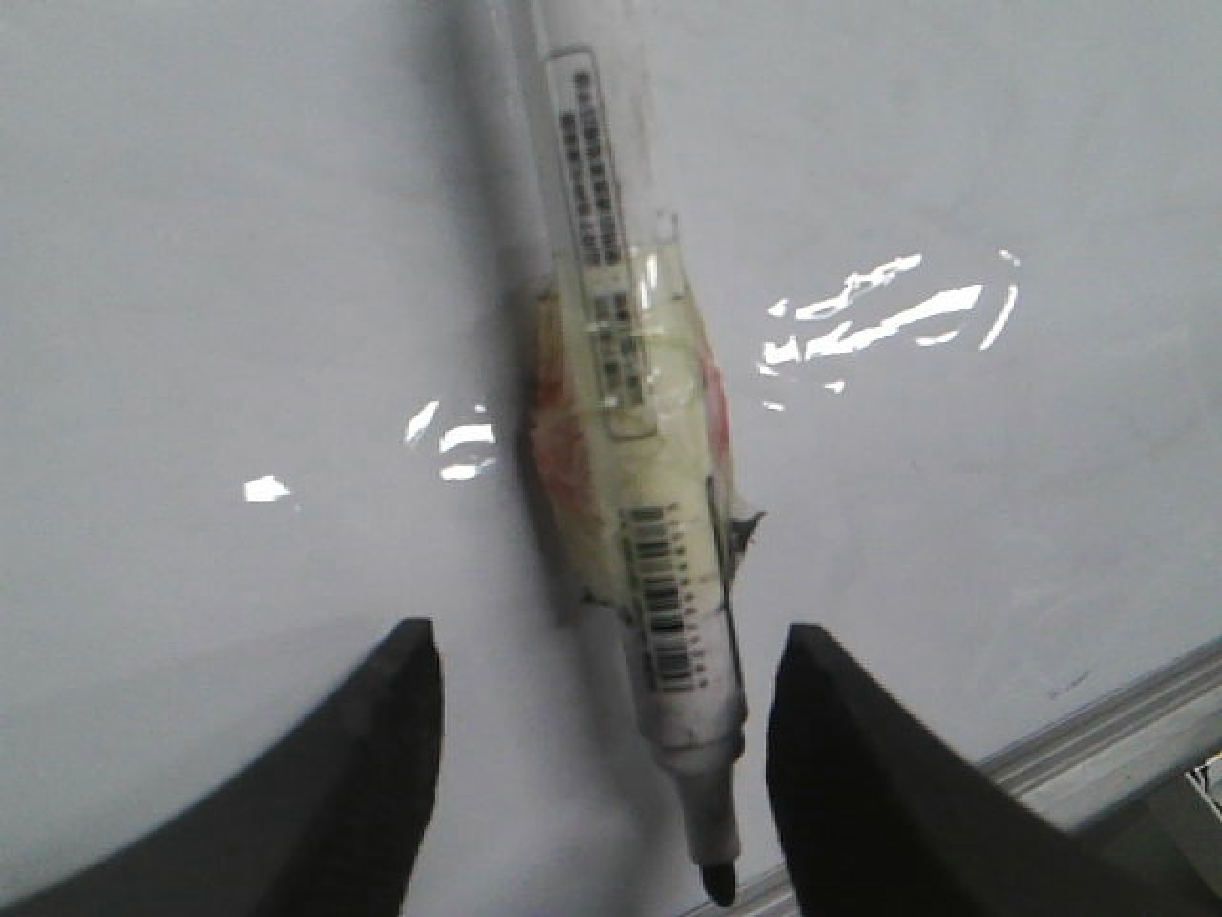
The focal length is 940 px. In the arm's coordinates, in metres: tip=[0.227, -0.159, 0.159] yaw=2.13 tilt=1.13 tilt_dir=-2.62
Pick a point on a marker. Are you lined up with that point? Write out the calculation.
Marker: at (631, 428)
Going straight down, the gripper lands at: (578, 807)
Gap right in the picture: about 0.000 m
Gap up in the picture: about 0.022 m
Picture right, in the arm's axes = (cos(yaw), sin(yaw)) = (cos(2.13), sin(2.13)) = (-0.531, 0.848)
Picture up, in the arm's axes = (-sin(yaw), cos(yaw)) = (-0.848, -0.531)
Move = gap right * picture right + gap up * picture up = 0.000 * (-0.531, 0.848) + 0.022 * (-0.848, -0.531) = (-0.019, -0.012) m
New position = tip + move = (0.227, -0.159) + (-0.019, -0.012) = (0.208, -0.171) m
Length of the move = sqrt((-0.019)^2 + (-0.012)^2) = 0.022 m
Lined up (within 0.02 m)? 0.022 >= 0.02, so no
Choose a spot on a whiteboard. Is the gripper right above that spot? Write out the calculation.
Whiteboard: at (948, 209)
Going straight down, the gripper lands at: (578, 807)
Gap right in the picture: about 0.057 m
Gap up in the picture: about 0.085 m
Picture right, in the arm's axes = (cos(yaw), sin(yaw)) = (cos(2.13), sin(2.13)) = (-0.531, 0.848)
Picture up, in the arm's axes = (-sin(yaw), cos(yaw)) = (-0.848, -0.531)
Move = gap right * picture right + gap up * picture up = 0.057 * (-0.531, 0.848) + 0.085 * (-0.848, -0.531) = (-0.102, 0.003) m
New position = tip + move = (0.227, -0.159) + (-0.102, 0.003) = (0.125, -0.156) m
Length of the move = sqrt((-0.102)^2 + 0.003^2) = 0.102 m
Lined up (within 0.02 m)? 0.102 >= 0.02, so no
